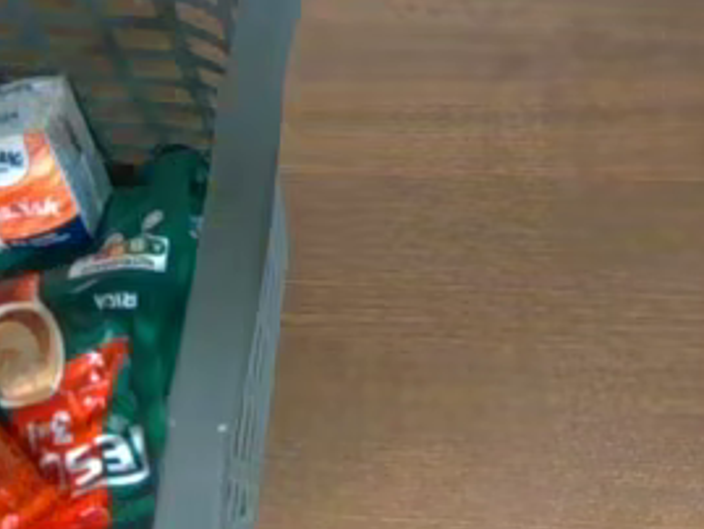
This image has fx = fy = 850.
From where the picture was taken, pixel x=45, y=213 is about 40cm away.
Measured point to point, pixel x=459, y=391 and pixel x=168, y=323 are 18cm apart.
From the look of it, pixel x=168, y=323 is 40cm from the camera.
